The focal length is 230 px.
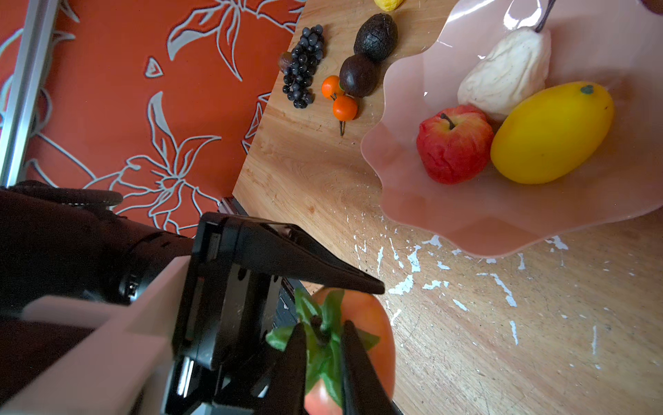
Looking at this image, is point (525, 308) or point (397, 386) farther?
point (397, 386)

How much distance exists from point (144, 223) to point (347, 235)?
602mm

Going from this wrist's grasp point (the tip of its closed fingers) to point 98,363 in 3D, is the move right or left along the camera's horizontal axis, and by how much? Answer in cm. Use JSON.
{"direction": "left", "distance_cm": 5.0}

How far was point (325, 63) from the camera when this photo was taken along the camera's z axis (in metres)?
0.51

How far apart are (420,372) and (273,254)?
0.26 m

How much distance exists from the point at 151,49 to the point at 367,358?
70.8 cm

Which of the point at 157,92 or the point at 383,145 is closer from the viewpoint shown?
the point at 383,145

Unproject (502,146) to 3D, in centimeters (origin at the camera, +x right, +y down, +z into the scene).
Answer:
(15.3, -4.3, 19.8)

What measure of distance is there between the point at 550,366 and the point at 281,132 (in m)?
0.56

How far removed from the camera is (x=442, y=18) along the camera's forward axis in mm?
338

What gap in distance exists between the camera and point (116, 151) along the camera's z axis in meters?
0.56

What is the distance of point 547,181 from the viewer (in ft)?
0.64

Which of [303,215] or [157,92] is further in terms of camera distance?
[157,92]

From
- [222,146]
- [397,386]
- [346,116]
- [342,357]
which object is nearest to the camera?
[342,357]

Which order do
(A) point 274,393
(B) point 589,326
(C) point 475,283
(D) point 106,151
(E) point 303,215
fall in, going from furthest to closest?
1. (D) point 106,151
2. (E) point 303,215
3. (C) point 475,283
4. (B) point 589,326
5. (A) point 274,393

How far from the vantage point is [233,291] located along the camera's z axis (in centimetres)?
12.3

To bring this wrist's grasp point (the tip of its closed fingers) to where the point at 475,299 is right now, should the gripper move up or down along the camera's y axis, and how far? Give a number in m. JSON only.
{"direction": "down", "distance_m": 0.048}

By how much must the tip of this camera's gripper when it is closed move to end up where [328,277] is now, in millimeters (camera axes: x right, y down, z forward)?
(4, -13, 26)

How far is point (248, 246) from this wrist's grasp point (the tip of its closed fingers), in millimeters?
54

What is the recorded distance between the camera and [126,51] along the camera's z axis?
0.50 metres

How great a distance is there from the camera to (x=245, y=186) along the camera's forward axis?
0.65 meters

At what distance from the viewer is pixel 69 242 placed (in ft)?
0.40

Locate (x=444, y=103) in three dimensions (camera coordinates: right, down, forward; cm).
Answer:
(15.5, -11.5, 29.6)

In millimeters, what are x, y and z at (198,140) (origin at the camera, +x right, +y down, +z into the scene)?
(-349, -157, 652)

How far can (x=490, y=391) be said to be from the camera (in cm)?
22.2

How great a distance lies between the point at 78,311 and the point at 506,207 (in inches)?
11.56

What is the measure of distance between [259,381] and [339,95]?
415 millimetres
